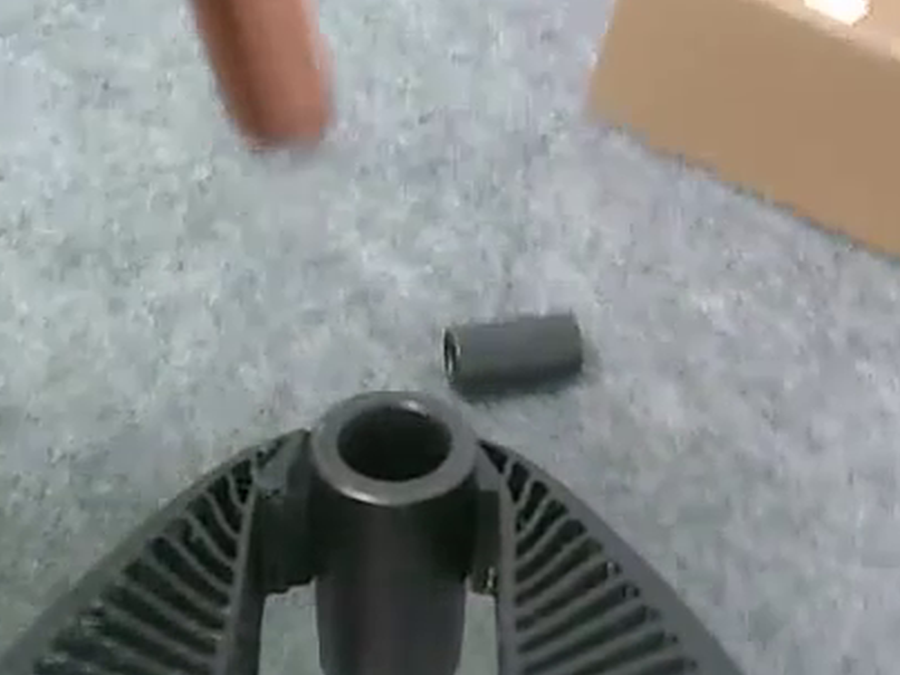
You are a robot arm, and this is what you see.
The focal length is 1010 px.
The vector from the held sleeve near [391, 575] to the loose sleeve near [512, 354] has a length of 14.1 cm.
The physical length of the loose sleeve near [512, 354] comes to roughly 3.5 cm.
In reality, the loose sleeve near [512, 354] is 1.9 cm wide.
Between the loose sleeve near [512, 354] and the held sleeve near [391, 575], the one more in the foreground is the held sleeve.
